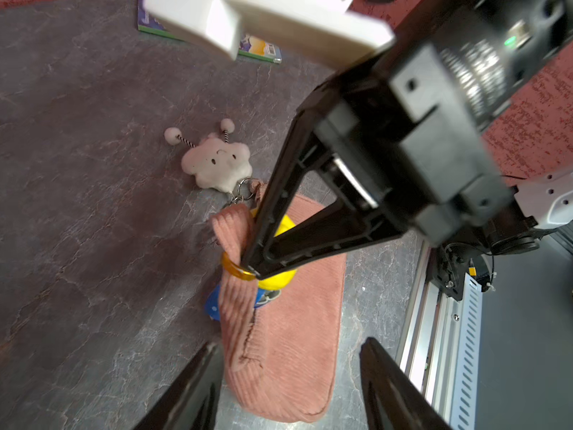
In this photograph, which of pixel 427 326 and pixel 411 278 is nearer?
pixel 427 326

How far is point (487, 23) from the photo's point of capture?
84mm

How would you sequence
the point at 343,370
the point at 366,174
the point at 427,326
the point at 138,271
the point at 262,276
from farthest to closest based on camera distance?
the point at 427,326, the point at 343,370, the point at 138,271, the point at 262,276, the point at 366,174

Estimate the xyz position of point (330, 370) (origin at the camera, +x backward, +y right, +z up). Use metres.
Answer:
(-0.279, 0.051, -0.168)

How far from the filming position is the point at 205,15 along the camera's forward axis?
0.083 meters

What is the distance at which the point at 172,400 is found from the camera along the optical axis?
66 mm

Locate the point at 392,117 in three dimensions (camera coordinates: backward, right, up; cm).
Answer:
(-8.1, 3.6, 3.1)

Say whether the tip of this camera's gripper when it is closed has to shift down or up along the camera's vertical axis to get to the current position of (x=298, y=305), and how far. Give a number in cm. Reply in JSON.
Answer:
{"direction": "down", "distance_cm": 5.2}

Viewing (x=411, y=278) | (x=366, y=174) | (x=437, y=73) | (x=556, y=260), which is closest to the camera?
(x=437, y=73)

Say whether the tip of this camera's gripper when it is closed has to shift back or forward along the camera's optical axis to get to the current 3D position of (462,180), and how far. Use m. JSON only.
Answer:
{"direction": "back", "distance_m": 0.020}

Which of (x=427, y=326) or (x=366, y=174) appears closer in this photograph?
(x=366, y=174)

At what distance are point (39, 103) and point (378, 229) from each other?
0.418 m

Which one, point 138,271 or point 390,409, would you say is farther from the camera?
point 138,271

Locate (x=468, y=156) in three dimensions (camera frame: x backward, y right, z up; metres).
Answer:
(-0.072, 0.056, 0.017)

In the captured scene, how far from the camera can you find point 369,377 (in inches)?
3.34

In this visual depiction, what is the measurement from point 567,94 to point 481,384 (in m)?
0.555

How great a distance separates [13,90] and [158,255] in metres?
0.261

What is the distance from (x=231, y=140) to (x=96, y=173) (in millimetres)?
181

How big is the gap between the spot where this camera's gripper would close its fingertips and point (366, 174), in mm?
72

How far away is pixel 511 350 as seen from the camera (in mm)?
409

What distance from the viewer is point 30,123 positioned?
0.288m

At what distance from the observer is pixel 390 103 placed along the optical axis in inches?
2.96

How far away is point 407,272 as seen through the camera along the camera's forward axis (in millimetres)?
403

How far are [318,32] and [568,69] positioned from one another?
2.234ft

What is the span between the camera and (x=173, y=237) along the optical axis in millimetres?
293

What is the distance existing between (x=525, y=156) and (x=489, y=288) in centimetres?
34.9

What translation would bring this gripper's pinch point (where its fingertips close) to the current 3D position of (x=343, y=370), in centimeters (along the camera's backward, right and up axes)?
(-20.3, 6.9, -13.0)
